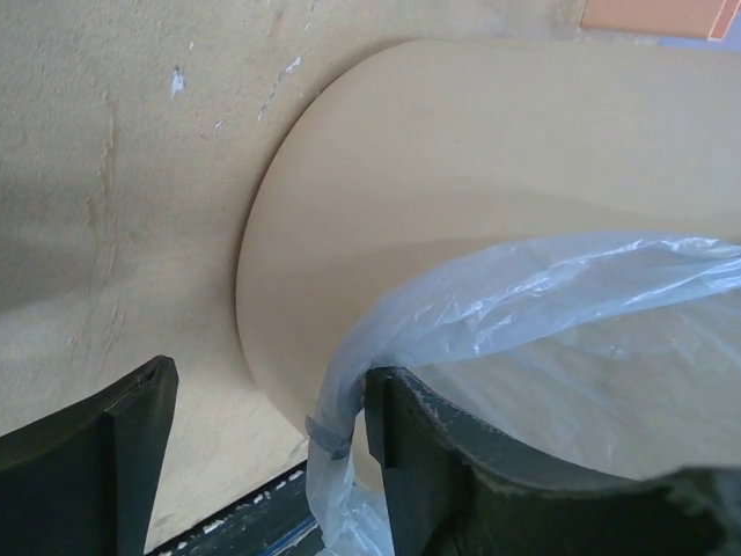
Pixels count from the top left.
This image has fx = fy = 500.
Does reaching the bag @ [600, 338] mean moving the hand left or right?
The answer is right.
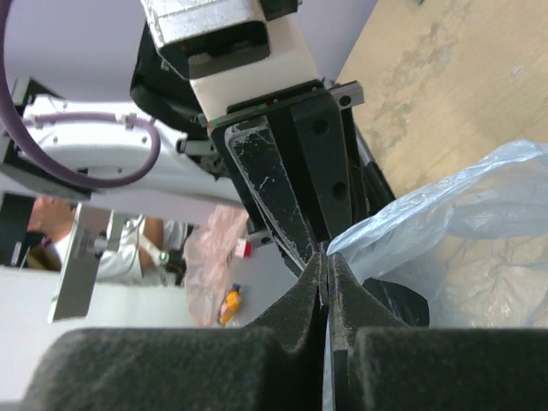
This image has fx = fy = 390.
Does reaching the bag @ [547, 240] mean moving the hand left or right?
The answer is right.
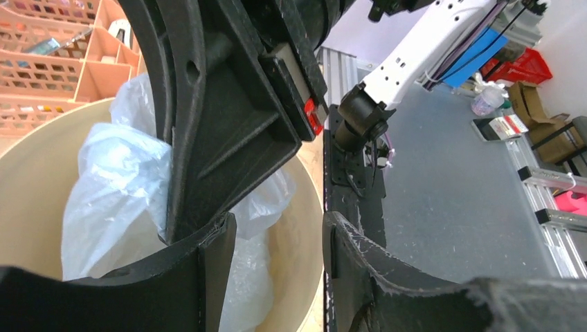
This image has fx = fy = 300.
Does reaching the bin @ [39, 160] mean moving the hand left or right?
The answer is left.
